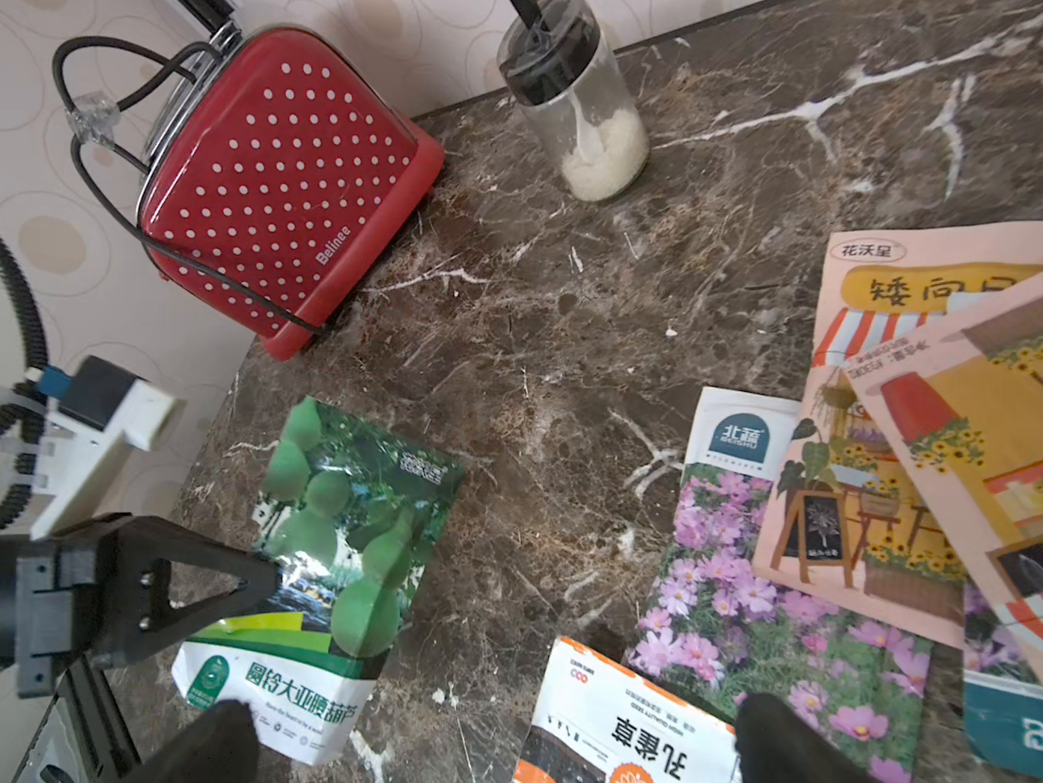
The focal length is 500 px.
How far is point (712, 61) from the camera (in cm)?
36.5
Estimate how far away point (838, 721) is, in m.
0.195
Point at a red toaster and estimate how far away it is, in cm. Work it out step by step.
Position in the image: (293, 172)
Edges: (214, 267), (352, 68)
Size in the image = √((352 - 214)² + (267 - 68)²) = 242 px
Actual size ≈ 20.7 cm
Depth = focal length · actual size / size in the image = 500 · 20.7 / 242 = 42.8 cm
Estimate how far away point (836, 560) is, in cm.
20.9
